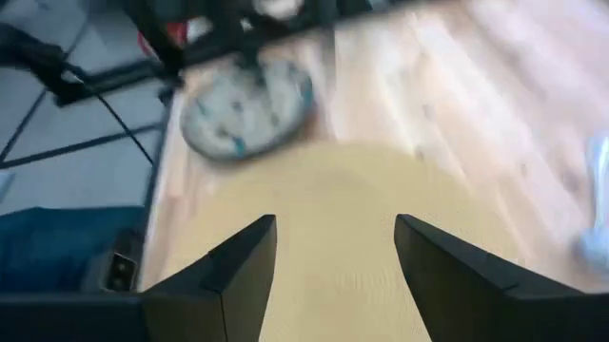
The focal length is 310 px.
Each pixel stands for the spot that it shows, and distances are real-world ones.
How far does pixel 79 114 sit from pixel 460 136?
2.465 metres

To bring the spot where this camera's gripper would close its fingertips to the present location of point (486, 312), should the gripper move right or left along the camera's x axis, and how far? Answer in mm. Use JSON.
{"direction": "right", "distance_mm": 26}

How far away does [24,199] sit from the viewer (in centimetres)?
171.6

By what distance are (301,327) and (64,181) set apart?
1984mm

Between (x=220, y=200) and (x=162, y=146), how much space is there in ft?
0.582

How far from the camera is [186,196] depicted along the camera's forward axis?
432 mm

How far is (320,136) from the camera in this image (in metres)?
0.436

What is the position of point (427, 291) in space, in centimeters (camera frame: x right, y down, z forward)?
(3.3, 3.2, 8.3)

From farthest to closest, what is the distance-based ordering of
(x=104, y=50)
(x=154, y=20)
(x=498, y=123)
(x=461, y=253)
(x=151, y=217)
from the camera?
(x=104, y=50), (x=154, y=20), (x=151, y=217), (x=498, y=123), (x=461, y=253)

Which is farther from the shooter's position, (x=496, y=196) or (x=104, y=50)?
(x=104, y=50)

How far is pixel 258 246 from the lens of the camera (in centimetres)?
7.9

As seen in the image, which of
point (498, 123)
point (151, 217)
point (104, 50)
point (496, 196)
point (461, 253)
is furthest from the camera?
point (104, 50)

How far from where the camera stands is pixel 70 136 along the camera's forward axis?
6.434ft

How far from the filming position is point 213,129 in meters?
0.498

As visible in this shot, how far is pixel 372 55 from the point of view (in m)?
0.517

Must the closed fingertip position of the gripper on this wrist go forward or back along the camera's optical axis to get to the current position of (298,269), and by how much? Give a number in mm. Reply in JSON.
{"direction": "forward", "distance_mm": 212}

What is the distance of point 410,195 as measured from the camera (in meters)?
0.351

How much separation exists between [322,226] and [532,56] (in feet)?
1.284

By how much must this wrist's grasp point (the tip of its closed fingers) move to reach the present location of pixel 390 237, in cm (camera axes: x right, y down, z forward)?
(7.6, 4.8, 20.4)

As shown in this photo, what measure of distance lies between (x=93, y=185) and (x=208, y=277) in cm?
194.2

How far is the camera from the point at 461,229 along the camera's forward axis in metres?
0.316

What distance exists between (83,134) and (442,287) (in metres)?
2.380

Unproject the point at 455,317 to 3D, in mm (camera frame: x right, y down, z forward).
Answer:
(35, 34, 72)

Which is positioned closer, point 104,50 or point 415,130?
point 415,130

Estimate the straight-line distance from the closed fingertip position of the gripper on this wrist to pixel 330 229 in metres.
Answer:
0.235

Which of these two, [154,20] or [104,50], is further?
[104,50]

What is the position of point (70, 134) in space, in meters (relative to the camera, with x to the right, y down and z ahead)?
(-1.521, -0.247, 1.974)
